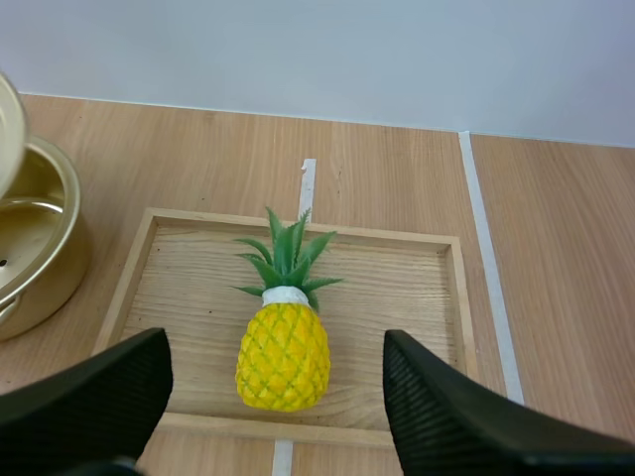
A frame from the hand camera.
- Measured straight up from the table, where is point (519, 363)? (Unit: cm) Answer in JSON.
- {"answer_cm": 0.0}
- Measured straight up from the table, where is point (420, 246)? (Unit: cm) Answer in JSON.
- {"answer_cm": 1.6}
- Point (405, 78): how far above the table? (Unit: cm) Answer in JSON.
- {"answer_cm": 5.9}
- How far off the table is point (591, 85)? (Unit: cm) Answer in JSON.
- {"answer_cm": 6.9}
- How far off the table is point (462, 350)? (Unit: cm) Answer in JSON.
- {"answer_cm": 2.0}
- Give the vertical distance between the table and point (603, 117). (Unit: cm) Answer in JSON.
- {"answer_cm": 3.5}
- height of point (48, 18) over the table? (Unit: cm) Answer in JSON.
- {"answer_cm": 8.5}
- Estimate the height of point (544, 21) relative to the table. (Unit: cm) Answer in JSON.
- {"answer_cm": 12.3}
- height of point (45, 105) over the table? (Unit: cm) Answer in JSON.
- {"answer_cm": 0.0}
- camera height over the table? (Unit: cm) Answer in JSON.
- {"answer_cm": 28.7}
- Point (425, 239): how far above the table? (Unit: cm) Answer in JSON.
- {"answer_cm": 2.4}
